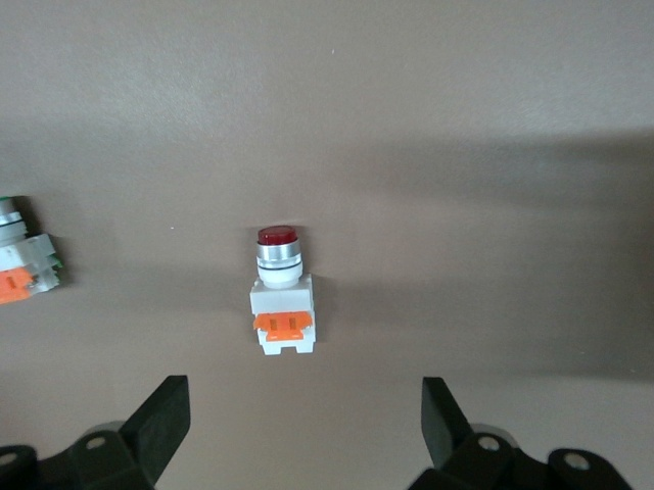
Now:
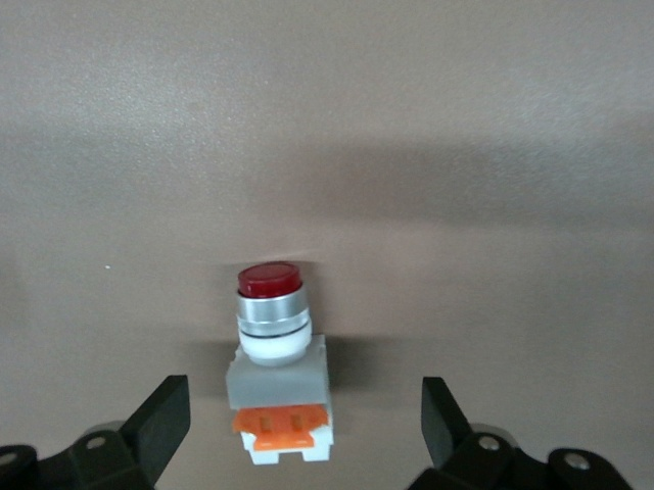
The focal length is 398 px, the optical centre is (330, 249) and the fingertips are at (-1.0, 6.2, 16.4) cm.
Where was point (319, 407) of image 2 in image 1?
[306, 313]
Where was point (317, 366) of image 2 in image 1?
[306, 288]
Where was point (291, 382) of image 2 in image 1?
[290, 297]
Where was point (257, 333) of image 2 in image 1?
[269, 266]
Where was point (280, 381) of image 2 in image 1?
[283, 297]
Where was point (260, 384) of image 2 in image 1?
[270, 298]
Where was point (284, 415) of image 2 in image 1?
[285, 318]
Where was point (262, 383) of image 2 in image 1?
[271, 298]
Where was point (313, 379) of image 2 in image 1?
[303, 295]
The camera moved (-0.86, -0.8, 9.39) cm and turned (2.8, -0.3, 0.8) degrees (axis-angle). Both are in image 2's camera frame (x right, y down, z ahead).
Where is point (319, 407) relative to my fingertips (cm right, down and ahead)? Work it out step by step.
Match in image 1: (306, 313)
Lens distortion: small
Corrected for the turn = (306, 313) rotated by (-2.8, 0.3, -0.8) degrees = (309, 333)
Disparity in y = 333 - 407 = -74 px
Pixels from centre = 333 - 249 = 84 px
Depth = (focal length * move down - pixels from centre * move ahead) / disparity = (398 * (-0.8) - 84 * 9.39) / (-74) = (-318.4 - 788.76) / (-74) = -1107.16 / (-74) = 15.0 cm
Right of the camera = (x - centre x) * depth / focal length = (319 - 330) * 15.0 / 398 = -0.4 cm
Down from the camera = (y - centre y) * depth / focal length = (407 - 249) * 15.0 / 398 = 6.0 cm
From the fingertips = (right, down, depth) - fingertips = (-0.4, 6.0, 15.0) - (-1.0, 6.2, 16.4) = (0.6, -0.2, -1.4) cm
Would closing now pinch that exact spot? yes
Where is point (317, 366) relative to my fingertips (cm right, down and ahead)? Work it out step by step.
Match in image 1: (306, 288)
Lens distortion: small
Corrected for the turn = (306, 288) rotated by (-2.8, 0.3, -0.8) degrees = (309, 308)
Disparity in y = 308 - 366 = -58 px
Pixels from centre = 308 - 249 = 59 px
Depth = (focal length * move down - pixels from centre * move ahead) / disparity = (398 * (-0.8) - 59 * 9.39) / (-58) = (-318.4 - 554.01) / (-58) = -872.41 / (-58) = 15.0 cm
Right of the camera = (x - centre x) * depth / focal length = (317 - 330) * 15.0 / 398 = -0.5 cm
Down from the camera = (y - centre y) * depth / focal length = (366 - 249) * 15.0 / 398 = 4.4 cm
From the fingertips = (right, down, depth) - fingertips = (-0.5, 4.4, 15.0) - (-1.0, 6.2, 16.4) = (0.5, -1.8, -1.4) cm
Would closing now pinch that exact spot? no
